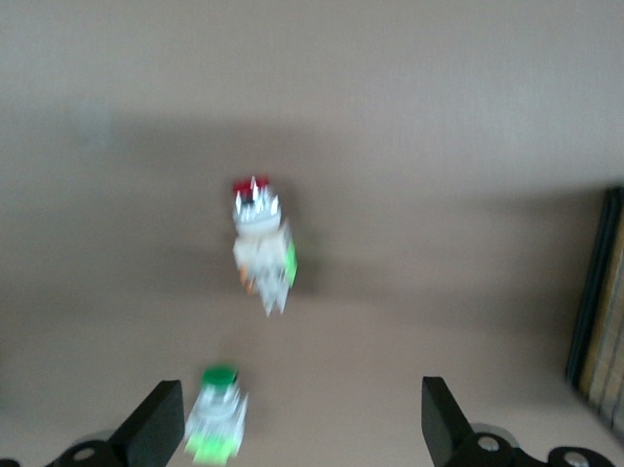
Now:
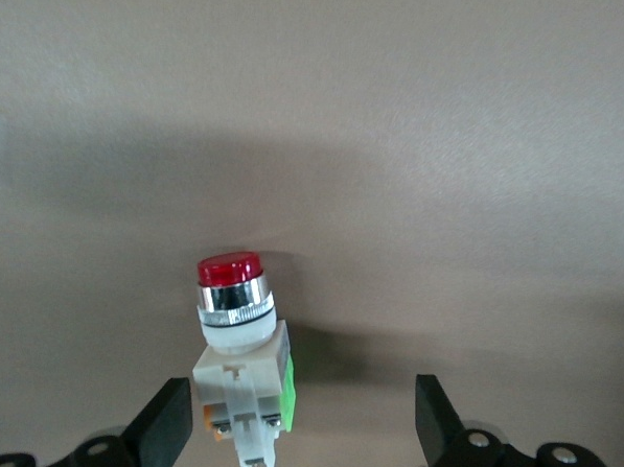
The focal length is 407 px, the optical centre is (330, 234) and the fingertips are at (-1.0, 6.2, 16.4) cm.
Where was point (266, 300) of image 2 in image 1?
[274, 206]
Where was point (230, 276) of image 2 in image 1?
[251, 190]
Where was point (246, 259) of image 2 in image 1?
[260, 180]
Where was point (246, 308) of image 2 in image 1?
[261, 211]
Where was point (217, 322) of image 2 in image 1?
[244, 221]
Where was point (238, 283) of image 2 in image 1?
[256, 194]
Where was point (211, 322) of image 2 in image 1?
[240, 221]
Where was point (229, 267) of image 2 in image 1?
[250, 181]
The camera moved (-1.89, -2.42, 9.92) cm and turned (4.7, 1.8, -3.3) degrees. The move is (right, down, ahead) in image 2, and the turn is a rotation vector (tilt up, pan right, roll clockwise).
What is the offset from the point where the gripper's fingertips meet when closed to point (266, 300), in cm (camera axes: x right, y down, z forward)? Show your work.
Same point in image 1: (274, 206)
Lens distortion: small
Corrected for the turn = (274, 206) rotated by (-4.7, -1.8, 3.3) degrees = (262, 236)
Disparity in y = 236 - 300 = -64 px
Pixels from centre = 236 - 234 = 2 px
Depth = (focal length * move down - pixels from centre * move ahead) / disparity = (407 * (-2.42) - 2 * 9.92) / (-64) = (-984.94 - 19.84) / (-64) = -1004.78 / (-64) = 15.7 cm
Right of the camera = (x - centre x) * depth / focal length = (266 - 330) * 15.7 / 407 = -2.5 cm
Down from the camera = (y - centre y) * depth / focal length = (300 - 234) * 15.7 / 407 = 2.5 cm
Offset = (right, down, depth) - fingertips = (-2.5, 2.5, 15.7) - (-1.0, 6.2, 16.4) = (-1.5, -3.7, -0.7) cm
Is that point where the fingertips would close? no
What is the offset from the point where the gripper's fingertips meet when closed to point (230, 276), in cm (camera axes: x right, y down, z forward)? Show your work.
Same point in image 1: (251, 190)
Lens distortion: small
Corrected for the turn = (251, 190) rotated by (-4.7, -1.8, 3.3) degrees = (240, 219)
Disparity in y = 219 - 276 = -57 px
Pixels from centre = 219 - 234 = -15 px
Depth = (focal length * move down - pixels from centre * move ahead) / disparity = (407 * (-2.42) - (-15) * 9.92) / (-57) = (-984.94 - (-148.8)) / (-57) = -836.14 / (-57) = 14.7 cm
Right of the camera = (x - centre x) * depth / focal length = (230 - 330) * 14.7 / 407 = -3.6 cm
Down from the camera = (y - centre y) * depth / focal length = (276 - 234) * 14.7 / 407 = 1.5 cm
Offset = (right, down, depth) - fingertips = (-3.6, 1.5, 14.7) - (-1.0, 6.2, 16.4) = (-2.6, -4.7, -1.7) cm
Is that point where the fingertips would close? no
